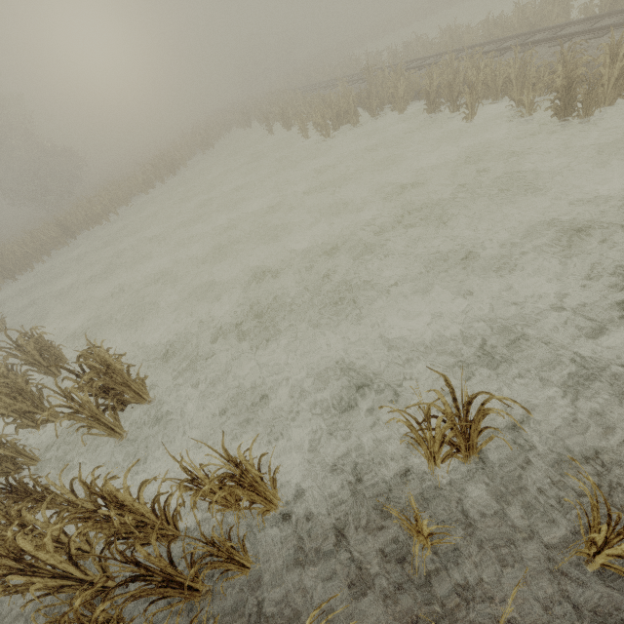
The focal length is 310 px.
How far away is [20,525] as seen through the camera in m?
4.09

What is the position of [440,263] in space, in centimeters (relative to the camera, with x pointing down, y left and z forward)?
(-107, -285, 693)

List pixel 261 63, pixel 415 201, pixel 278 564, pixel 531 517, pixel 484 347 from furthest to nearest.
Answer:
pixel 261 63
pixel 415 201
pixel 484 347
pixel 278 564
pixel 531 517

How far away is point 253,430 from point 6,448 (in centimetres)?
533

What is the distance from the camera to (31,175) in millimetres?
34469

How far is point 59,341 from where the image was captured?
11312mm

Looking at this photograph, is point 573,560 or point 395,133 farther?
point 395,133

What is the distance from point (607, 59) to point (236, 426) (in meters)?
12.5

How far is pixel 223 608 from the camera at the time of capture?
376 centimetres

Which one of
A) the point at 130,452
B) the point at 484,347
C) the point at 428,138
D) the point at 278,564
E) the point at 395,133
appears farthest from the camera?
the point at 395,133

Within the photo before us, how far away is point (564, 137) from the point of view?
886cm

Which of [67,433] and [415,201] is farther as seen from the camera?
[415,201]

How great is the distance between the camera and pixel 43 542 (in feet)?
11.1

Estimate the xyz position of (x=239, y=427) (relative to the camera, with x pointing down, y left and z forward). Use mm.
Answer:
(2103, 1322, 5680)

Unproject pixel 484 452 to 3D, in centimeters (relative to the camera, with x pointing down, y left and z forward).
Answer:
(179, -218, 396)

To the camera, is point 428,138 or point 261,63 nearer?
point 428,138

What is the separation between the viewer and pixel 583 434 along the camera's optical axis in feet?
12.2

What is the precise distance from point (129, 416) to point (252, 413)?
3271 millimetres

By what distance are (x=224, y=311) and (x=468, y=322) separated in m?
6.18

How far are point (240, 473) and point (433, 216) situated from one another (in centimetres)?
766

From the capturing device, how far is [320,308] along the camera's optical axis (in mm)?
7348
